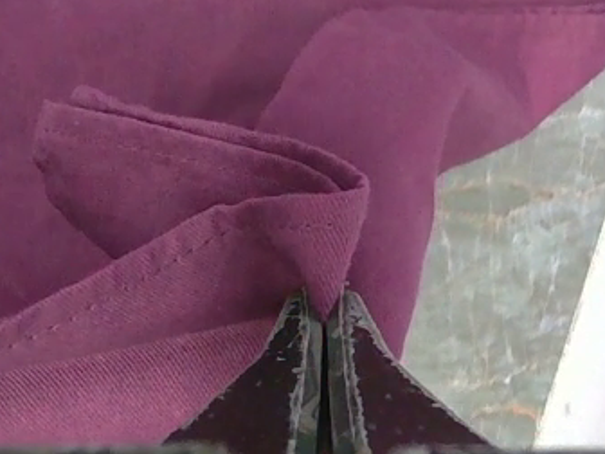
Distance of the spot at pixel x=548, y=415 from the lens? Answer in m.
~0.37m
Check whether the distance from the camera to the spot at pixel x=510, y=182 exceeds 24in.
No
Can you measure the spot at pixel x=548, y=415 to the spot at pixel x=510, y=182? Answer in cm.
~12cm
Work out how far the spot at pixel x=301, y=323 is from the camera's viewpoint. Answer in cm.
~12cm
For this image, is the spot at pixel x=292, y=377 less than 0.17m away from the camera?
Yes
